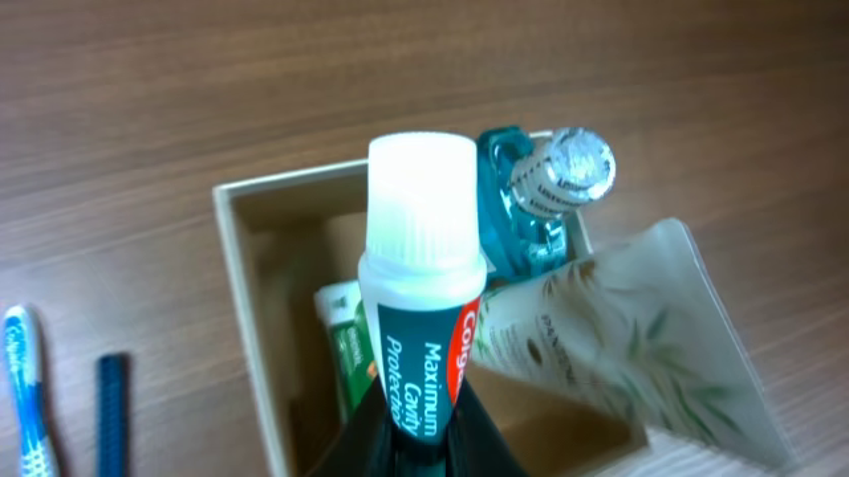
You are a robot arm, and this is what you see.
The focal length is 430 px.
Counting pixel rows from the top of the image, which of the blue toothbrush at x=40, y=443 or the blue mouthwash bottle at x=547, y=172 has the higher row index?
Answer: the blue toothbrush
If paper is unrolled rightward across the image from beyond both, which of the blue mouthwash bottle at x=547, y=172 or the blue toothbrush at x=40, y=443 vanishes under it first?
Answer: the blue toothbrush
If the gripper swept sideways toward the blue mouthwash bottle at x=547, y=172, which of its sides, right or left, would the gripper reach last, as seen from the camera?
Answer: right
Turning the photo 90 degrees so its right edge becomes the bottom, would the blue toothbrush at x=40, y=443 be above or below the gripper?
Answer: above
